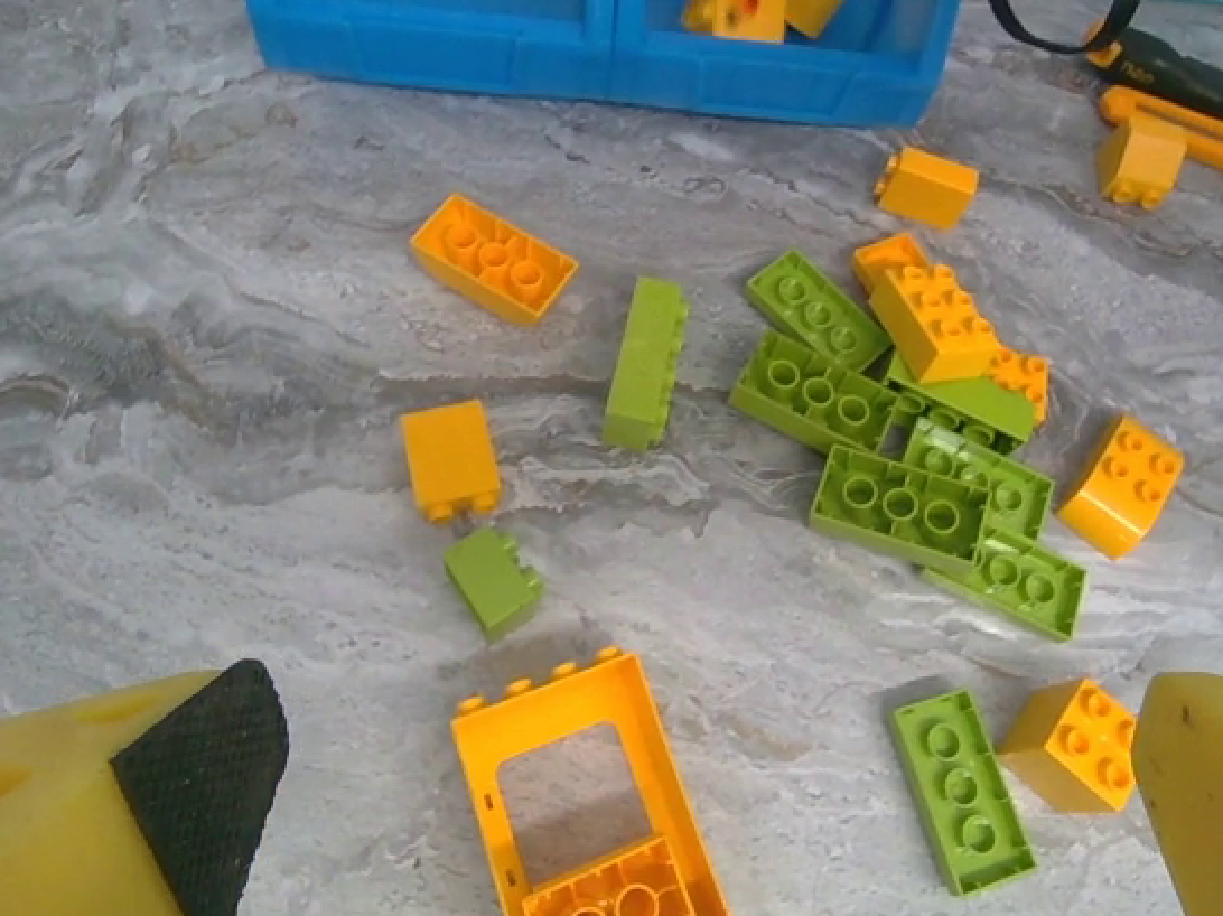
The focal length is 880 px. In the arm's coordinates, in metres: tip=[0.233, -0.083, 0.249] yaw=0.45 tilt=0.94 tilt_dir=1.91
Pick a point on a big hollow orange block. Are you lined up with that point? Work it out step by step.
Big hollow orange block: at (599, 816)
Where the gripper would land, going straight down: (593, 812)
Gap right in the image ≈ 0.002 m
Gap up in the image ≈ -0.001 m
Image right, in the arm's axes = (cos(yaw), sin(yaw)) = (cos(0.45), sin(0.45)) = (0.900, 0.435)
Image up, in the arm's axes = (-sin(yaw), cos(yaw)) = (-0.435, 0.900)
Move = gap right · image right + gap up · image up = 0.002 · (0.900, 0.435) + (-0.001) · (-0.435, 0.900) = (0.002, 0.000) m
Target = tip + move = (0.233, -0.083) + (0.002, 0.000) = (0.235, -0.083) m
Length of the move = √(0.002² + 0.000²) = 0.002 m
Lined up (within 0.02 m)? 0.002 < 0.02, so yes
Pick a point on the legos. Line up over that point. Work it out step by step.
Legos: at (901, 502)
Where the gripper would land, going straight down: (593, 812)
Gap right in the image ≈ 0.114 m
Gap up in the image ≈ 0.112 m
Image right, in the arm's axes = (cos(yaw), sin(yaw)) = (cos(0.45), sin(0.45)) = (0.900, 0.435)
Image up, in the arm's axes = (-sin(yaw), cos(yaw)) = (-0.435, 0.900)
Move = gap right · image right + gap up · image up = 0.114 · (0.900, 0.435) + 0.112 · (-0.435, 0.900) = (0.054, 0.150) m
Target = tip + move = (0.233, -0.083) + (0.054, 0.150) = (0.287, 0.067) m
Length of the move = √(0.054² + 0.150²) = 0.159 m
Already lined up (within 0.02 m)? 0.159 ≥ 0.02, so no
